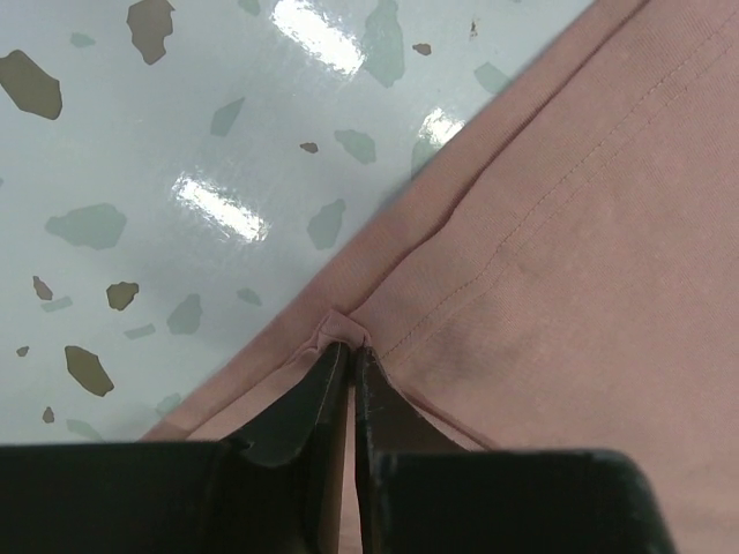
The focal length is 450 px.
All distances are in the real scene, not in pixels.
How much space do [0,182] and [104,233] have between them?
3.2 centimetres

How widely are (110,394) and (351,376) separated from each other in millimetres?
102

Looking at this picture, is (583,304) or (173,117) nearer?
(173,117)

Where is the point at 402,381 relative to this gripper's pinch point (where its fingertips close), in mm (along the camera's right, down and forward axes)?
(17, 10, 7)

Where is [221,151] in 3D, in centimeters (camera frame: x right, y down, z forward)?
(-4.6, -3.8, 13.3)

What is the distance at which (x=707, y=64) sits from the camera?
0.416 ft

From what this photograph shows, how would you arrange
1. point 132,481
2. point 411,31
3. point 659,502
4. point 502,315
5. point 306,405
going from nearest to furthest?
point 132,481 → point 306,405 → point 411,31 → point 502,315 → point 659,502

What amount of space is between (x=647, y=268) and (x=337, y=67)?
11.6cm

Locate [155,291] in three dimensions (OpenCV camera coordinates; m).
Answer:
(-0.073, 0.003, 0.147)

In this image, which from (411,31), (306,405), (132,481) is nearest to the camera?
(132,481)

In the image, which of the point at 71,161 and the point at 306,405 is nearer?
the point at 306,405

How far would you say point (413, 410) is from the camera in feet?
0.30

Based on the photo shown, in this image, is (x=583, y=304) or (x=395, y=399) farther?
(x=583, y=304)

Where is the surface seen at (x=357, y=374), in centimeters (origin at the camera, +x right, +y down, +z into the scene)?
(-0.5, 2.4, 11.4)

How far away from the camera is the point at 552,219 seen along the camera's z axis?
13.9cm

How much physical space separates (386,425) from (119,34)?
125 millimetres

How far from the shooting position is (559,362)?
0.513 ft

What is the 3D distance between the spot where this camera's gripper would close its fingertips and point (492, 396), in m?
0.05

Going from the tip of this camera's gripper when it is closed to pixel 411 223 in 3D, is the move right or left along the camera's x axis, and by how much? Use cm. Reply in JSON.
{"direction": "right", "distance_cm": 1.9}

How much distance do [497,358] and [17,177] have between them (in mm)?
161

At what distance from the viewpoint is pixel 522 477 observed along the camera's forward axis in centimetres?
3.2

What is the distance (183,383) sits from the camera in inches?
6.24

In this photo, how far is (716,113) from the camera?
0.13 metres

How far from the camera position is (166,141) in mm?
131

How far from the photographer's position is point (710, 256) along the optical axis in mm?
146

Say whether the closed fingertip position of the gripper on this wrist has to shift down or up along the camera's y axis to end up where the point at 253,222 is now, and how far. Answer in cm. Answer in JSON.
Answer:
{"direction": "up", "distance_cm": 4.3}

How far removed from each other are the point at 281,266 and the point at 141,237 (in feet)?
0.15
